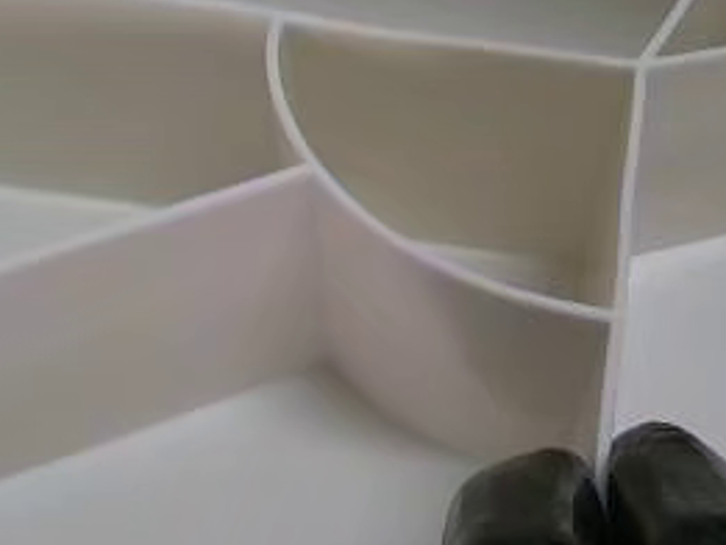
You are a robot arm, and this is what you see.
> Please determine how far apart the point at <37, 465> and the point at <318, 446> are. [centimeters]
Approx. 3.4 cm.
> In this picture, how far from the camera is the point at <154, 451>? [centimeters]
Approx. 14.2 cm.
> I want the one farther from the camera, the point at <218, 543> or the point at <574, 535>.
The point at <218, 543>.
